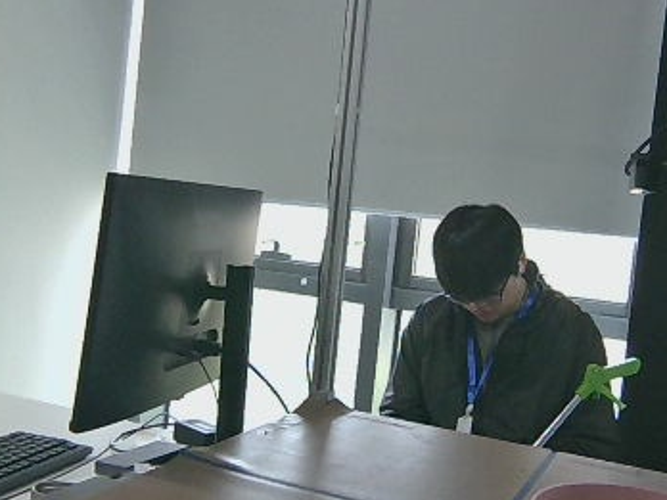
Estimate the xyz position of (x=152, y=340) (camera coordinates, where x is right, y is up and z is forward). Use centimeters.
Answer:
(-24.4, -12.2, 122.1)

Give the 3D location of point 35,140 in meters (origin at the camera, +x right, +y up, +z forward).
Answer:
(-0.857, 0.315, 2.614)

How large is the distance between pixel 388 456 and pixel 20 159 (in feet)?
5.690

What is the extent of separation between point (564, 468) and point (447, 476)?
202 mm

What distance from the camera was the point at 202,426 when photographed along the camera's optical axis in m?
1.541

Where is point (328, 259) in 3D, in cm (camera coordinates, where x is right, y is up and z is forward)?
(-0.7, -1.6, 145.6)

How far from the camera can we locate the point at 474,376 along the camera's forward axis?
6.788 feet

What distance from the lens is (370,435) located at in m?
1.319

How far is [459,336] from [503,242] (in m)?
0.270

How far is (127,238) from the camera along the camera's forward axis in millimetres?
1120

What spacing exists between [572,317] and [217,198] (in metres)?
1.052

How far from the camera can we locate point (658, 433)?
2.156m

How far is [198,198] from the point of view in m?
1.298

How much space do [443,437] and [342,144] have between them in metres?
0.492

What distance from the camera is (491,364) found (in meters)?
2.056

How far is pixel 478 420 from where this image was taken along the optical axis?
6.709 ft

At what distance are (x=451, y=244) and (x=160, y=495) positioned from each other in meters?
1.140

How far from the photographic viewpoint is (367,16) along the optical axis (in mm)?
1457
